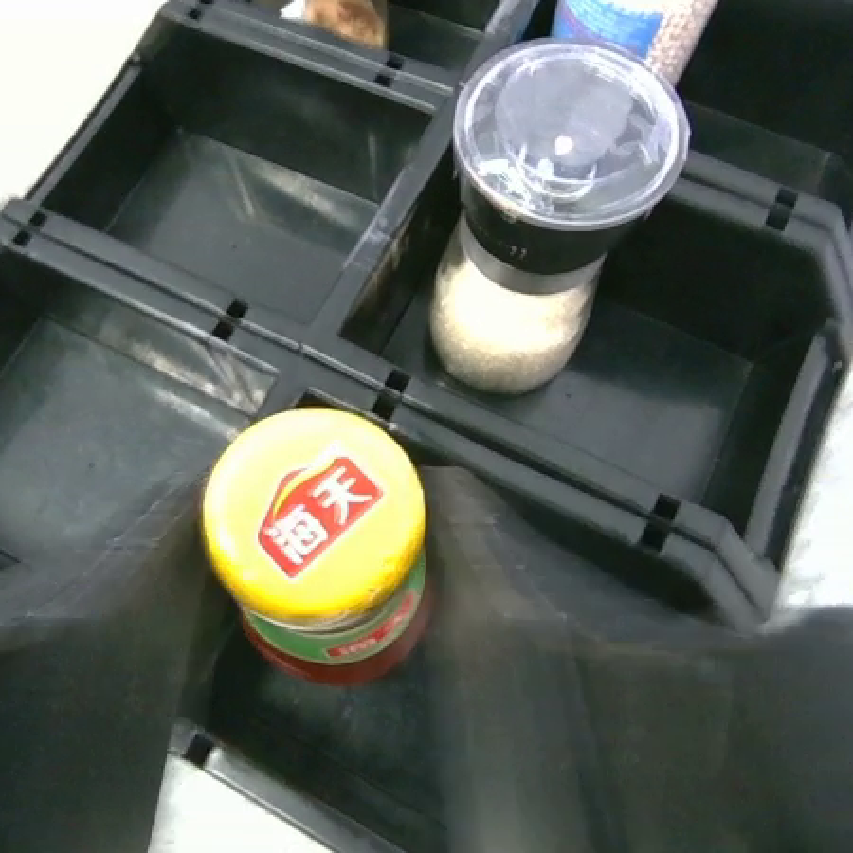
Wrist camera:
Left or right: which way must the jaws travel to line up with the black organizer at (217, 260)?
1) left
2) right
1
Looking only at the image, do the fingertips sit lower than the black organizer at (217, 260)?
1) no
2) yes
2
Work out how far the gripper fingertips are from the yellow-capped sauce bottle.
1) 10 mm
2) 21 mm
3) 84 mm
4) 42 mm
4
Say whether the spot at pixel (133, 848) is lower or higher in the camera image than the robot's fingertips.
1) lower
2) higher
1
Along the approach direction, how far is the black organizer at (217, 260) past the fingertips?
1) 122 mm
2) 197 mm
2
